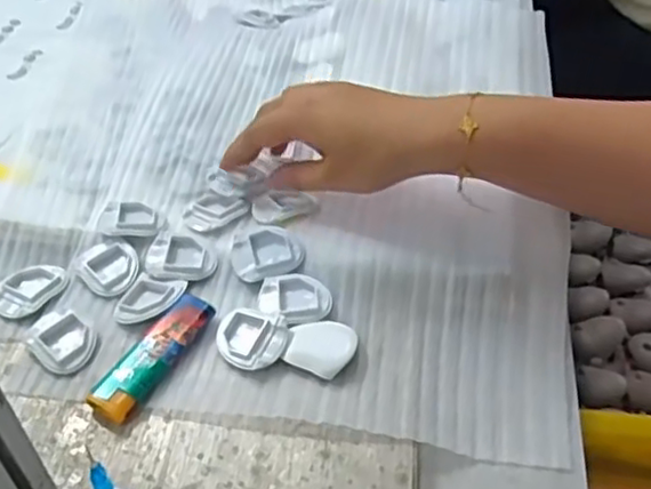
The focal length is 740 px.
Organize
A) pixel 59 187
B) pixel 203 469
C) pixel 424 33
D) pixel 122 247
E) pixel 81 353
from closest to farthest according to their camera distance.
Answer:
pixel 203 469, pixel 81 353, pixel 122 247, pixel 59 187, pixel 424 33

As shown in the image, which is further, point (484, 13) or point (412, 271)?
point (484, 13)

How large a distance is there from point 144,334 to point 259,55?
0.852 feet

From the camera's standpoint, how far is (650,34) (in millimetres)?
954

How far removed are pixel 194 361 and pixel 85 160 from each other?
187mm

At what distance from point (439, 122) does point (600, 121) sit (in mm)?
83

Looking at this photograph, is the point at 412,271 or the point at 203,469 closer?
the point at 203,469

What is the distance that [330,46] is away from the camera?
56.8 centimetres

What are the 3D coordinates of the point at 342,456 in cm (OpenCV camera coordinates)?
(0.8, 10.0, 34.7)

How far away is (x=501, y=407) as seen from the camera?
376 millimetres

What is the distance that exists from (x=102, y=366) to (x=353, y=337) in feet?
0.431

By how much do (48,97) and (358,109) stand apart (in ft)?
0.881

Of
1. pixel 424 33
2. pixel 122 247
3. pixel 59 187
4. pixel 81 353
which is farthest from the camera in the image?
pixel 424 33

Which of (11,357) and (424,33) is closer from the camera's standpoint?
(11,357)

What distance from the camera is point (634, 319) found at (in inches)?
26.86

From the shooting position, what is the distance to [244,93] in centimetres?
53.5

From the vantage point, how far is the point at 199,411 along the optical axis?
361mm

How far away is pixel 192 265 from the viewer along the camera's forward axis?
1.387 feet

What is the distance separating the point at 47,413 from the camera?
1.198 feet

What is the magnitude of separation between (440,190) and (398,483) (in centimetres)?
17.5

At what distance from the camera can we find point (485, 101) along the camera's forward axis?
39.6 cm

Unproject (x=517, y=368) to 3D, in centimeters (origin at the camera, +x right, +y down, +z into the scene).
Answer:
(10.2, 6.6, 39.2)

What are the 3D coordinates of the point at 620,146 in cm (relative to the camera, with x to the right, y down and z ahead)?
(15.0, -4.9, 37.4)
